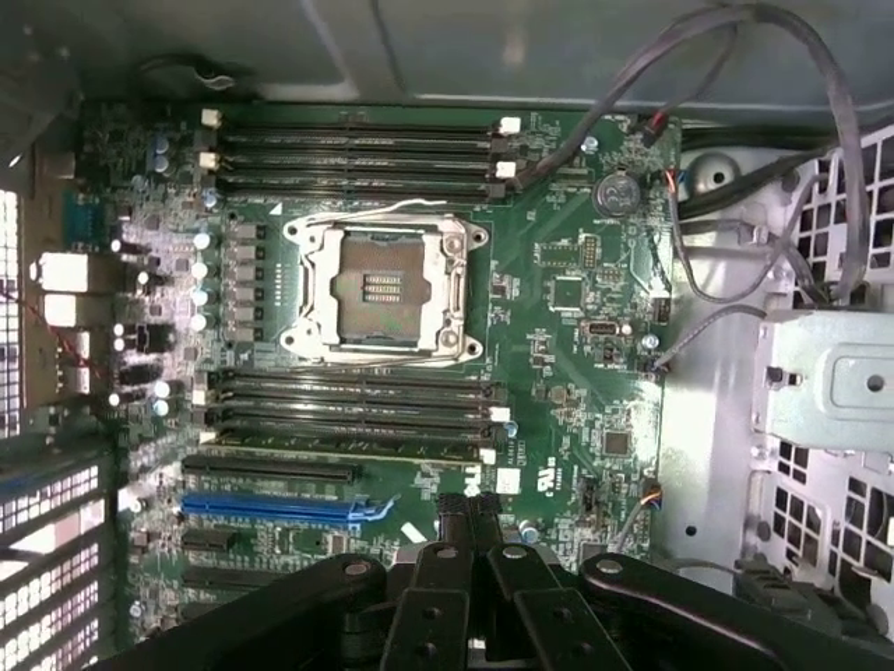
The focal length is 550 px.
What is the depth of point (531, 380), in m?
0.279
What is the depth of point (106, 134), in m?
0.285
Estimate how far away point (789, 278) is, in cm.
27.6
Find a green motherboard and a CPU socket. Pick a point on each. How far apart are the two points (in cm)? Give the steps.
Green motherboard: pixel (383, 329), depth ≈ 27.9 cm
CPU socket: pixel (383, 276), depth ≈ 27.8 cm
Offset across the image ≈ 2.7 cm
Depth offset = 27.9 − 27.8 = 0.1 cm
Total distance = √(offset across the image² + depth offset²) = √(2.7² + 0.1²) = 2.7 cm
